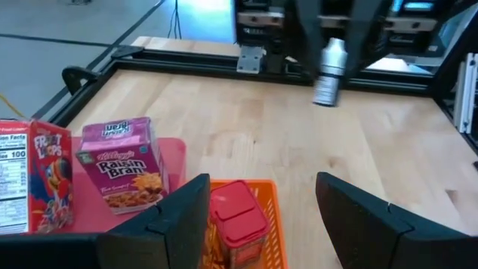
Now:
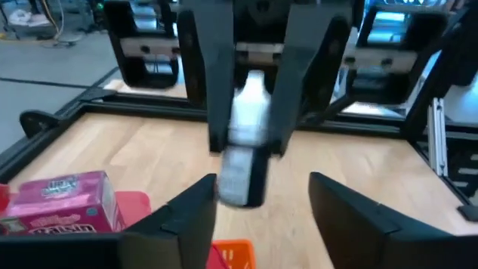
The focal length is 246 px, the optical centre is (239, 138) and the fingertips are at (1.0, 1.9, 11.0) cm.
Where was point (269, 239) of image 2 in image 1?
[289, 182]
